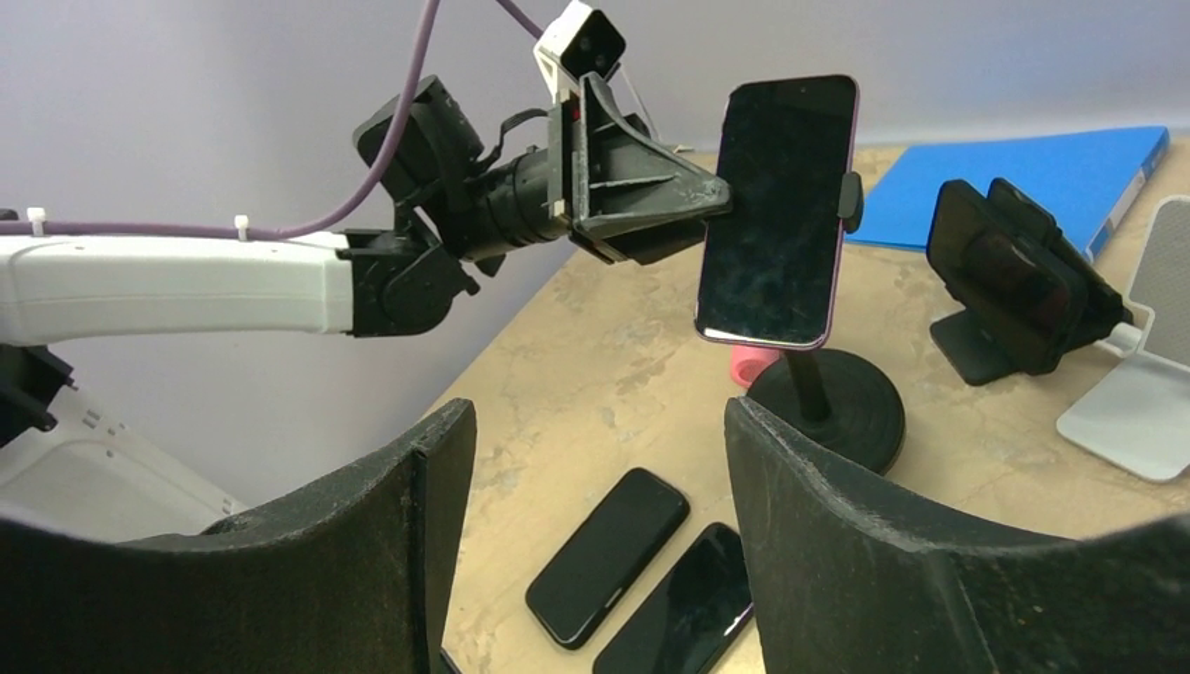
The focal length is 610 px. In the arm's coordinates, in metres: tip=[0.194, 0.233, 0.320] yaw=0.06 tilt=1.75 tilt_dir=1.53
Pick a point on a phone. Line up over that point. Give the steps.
Phone: at (775, 242)
Going straight down, the gripper lands: below the image
Error right in the image ≈ 0.053 m
Error up in the image ≈ 0.166 m
Image right, in the arm's axes = (cos(yaw), sin(yaw)) = (cos(0.06), sin(0.06)) = (0.998, 0.060)
Image up, in the arm's axes = (-sin(yaw), cos(yaw)) = (-0.060, 0.998)
Move = error right · image right + error up · image up = 0.053 · (0.998, 0.060) + 0.166 · (-0.060, 0.998) = (0.043, 0.169) m
New position = tip + move = (0.194, 0.233) + (0.043, 0.169) = (0.237, 0.402) m
Length of the move = √(0.043² + 0.169²) = 0.174 m
Lined up already (within 0.02 m)? 0.174 ≥ 0.02, so no
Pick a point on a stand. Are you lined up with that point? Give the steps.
Stand: at (824, 389)
Going straight down, the gripper lands: below the image
Error right in the image ≈ 0.045 m
Error up in the image ≈ 0.192 m
Image right, in the arm's axes = (cos(yaw), sin(yaw)) = (cos(0.06), sin(0.06)) = (0.998, 0.060)
Image up, in the arm's axes = (-sin(yaw), cos(yaw)) = (-0.060, 0.998)
Move = error right · image right + error up · image up = 0.045 · (0.998, 0.060) + 0.192 · (-0.060, 0.998) = (0.033, 0.194) m
New position = tip + move = (0.194, 0.233) + (0.033, 0.194) = (0.227, 0.427) m
Length of the move = √(0.033² + 0.194²) = 0.197 m
Lined up (within 0.02 m)? 0.197 ≥ 0.02, so no
